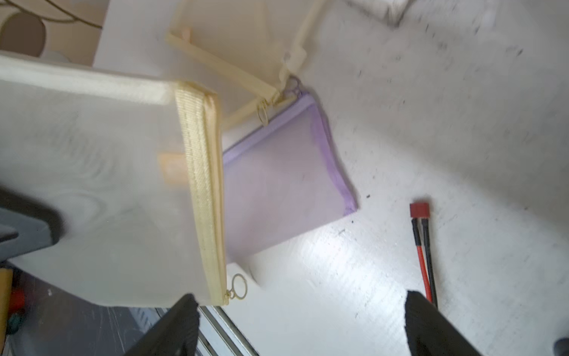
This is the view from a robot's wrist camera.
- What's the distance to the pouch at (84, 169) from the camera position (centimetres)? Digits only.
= 13.5
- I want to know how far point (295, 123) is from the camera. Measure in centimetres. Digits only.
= 25.5
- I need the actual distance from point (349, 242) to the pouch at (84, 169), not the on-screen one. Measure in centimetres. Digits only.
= 19.6
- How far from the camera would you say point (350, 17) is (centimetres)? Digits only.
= 22.6
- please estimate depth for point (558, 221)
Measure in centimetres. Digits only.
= 15.7
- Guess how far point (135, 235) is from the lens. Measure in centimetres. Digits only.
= 16.0
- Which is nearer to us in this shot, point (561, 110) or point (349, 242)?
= point (561, 110)
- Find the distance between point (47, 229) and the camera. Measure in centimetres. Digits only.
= 15.0
